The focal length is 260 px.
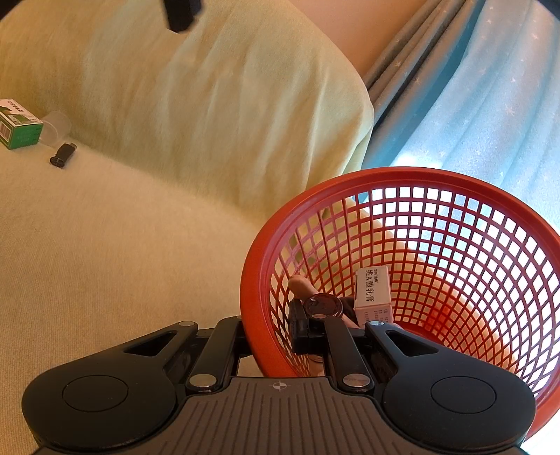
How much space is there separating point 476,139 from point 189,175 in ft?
2.66

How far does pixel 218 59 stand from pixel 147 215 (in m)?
0.33

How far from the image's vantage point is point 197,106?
1.422ft

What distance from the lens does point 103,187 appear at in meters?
0.36

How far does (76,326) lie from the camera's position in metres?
0.17

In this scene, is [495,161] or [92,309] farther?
[495,161]

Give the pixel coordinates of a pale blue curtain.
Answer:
[490,104]

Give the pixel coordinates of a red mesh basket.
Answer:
(413, 178)

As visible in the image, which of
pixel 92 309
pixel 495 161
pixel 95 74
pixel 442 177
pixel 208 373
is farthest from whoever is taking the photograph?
pixel 495 161

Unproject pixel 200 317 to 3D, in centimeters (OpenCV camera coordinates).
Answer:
(-9.4, 6.8, 28.9)

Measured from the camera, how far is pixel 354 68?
1.659 feet

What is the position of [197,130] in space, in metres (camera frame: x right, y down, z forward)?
(-0.168, -0.258, 0.462)

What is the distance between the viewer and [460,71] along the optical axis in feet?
1.69

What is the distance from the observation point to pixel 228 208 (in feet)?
1.94

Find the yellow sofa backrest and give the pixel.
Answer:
[209,91]

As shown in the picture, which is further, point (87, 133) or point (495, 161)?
point (495, 161)

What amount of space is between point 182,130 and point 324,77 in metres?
0.34

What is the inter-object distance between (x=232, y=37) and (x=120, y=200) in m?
0.38

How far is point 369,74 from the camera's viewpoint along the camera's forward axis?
2.002 feet

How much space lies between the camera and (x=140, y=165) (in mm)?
454

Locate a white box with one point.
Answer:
(372, 292)

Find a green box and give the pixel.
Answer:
(19, 127)

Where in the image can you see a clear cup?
(58, 124)
